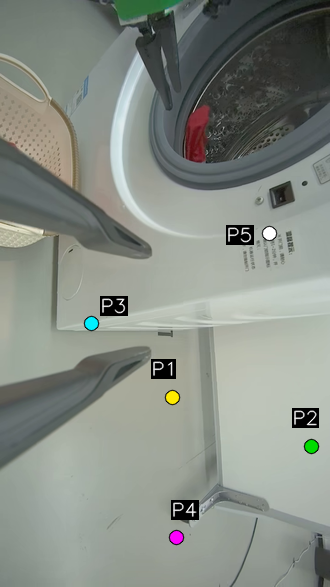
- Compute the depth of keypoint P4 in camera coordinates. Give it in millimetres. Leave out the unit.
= 628
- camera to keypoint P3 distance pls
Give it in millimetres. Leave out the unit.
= 372
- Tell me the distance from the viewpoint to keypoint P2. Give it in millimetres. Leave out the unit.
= 587
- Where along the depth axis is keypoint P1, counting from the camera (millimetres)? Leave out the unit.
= 722
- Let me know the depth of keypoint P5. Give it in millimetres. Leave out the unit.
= 200
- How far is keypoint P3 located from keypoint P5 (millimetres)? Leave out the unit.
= 294
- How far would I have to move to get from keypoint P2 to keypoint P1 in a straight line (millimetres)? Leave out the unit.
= 401
